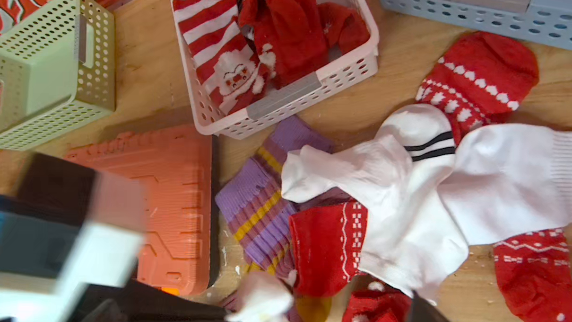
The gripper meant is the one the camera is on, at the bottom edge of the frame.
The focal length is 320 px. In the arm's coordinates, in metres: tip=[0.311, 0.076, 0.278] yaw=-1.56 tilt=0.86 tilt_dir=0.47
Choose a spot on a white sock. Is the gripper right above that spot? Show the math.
White sock: at (532, 179)
Going straight down, the gripper lands at: (377, 263)
Offset right in the image ≈ 0.125 m
Offset up in the image ≈ 0.065 m
Image right, in the arm's axes = (cos(yaw), sin(yaw)) = (cos(-1.56), sin(-1.56)) = (0.011, -1.000)
Image up, in the arm's axes = (-sin(yaw), cos(yaw)) = (1.000, 0.011)
Move = offset right × image right + offset up × image up = 0.125 × (0.011, -1.000) + 0.065 × (1.000, 0.011) = (0.066, -0.124) m
Goal = tip + move = (0.311, 0.076) + (0.066, -0.124) = (0.377, -0.048) m
Distance to move = √(0.066² + (-0.124)²) = 0.140 m
Lined up (within 0.02 m)? 0.140 ≥ 0.02, so no
